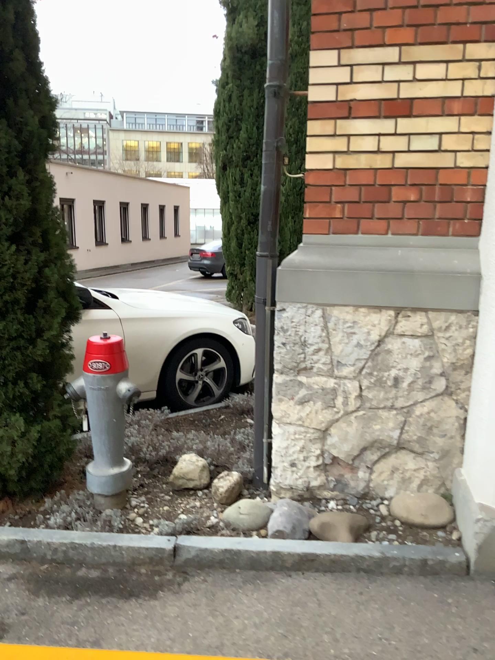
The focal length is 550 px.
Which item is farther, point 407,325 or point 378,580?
point 407,325

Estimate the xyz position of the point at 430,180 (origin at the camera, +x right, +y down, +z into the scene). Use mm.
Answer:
(796, -615, 2367)

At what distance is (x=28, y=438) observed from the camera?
8.70ft

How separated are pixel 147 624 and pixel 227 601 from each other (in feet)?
0.98

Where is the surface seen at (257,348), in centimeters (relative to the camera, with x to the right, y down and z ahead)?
(6, 13, 283)

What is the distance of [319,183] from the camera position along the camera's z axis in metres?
2.45

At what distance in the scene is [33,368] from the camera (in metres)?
2.71

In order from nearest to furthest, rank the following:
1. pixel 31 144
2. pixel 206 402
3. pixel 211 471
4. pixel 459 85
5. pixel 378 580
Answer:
pixel 378 580
pixel 459 85
pixel 31 144
pixel 211 471
pixel 206 402

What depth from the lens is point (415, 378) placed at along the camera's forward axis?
8.04ft

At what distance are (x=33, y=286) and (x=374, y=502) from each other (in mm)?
1927

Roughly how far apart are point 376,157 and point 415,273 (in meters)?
0.54

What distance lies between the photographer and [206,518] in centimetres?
264

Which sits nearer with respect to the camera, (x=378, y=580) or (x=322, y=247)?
(x=378, y=580)

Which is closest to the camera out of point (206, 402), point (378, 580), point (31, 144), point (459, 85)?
point (378, 580)

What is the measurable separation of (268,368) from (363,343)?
0.56 metres

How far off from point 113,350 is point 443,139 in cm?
173

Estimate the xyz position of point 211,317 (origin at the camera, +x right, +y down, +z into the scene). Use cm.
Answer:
(-30, -5, 462)

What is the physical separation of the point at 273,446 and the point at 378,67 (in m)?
1.76

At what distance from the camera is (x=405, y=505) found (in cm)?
241

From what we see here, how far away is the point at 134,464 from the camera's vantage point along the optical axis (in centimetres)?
331

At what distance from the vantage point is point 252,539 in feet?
7.45

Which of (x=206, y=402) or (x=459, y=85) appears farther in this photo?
(x=206, y=402)

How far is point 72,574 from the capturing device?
2.24 metres
